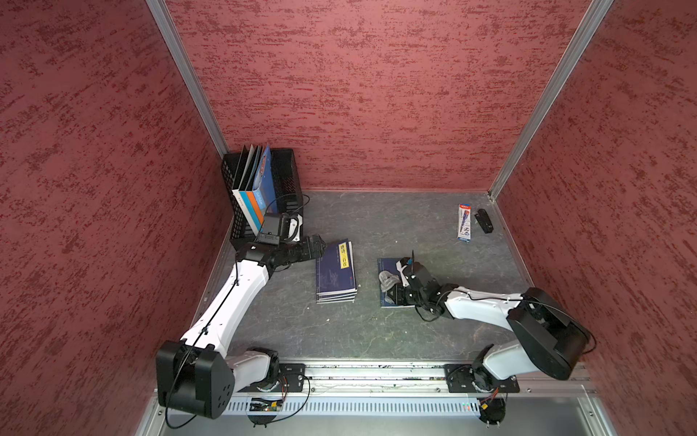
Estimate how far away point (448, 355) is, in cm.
80.1
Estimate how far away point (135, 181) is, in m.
0.665
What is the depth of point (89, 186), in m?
0.552
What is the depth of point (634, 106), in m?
0.638
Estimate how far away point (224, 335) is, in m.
0.434
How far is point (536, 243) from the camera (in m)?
0.980
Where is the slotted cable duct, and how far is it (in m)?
(386, 406), 0.718 m
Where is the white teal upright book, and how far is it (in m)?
(243, 192), 0.802 m
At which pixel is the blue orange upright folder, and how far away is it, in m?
(265, 187), 0.836 m
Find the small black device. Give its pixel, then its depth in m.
(481, 217), 1.097 m
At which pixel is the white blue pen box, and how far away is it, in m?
(464, 209), 1.156 m
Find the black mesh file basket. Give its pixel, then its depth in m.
(290, 190), 1.158 m
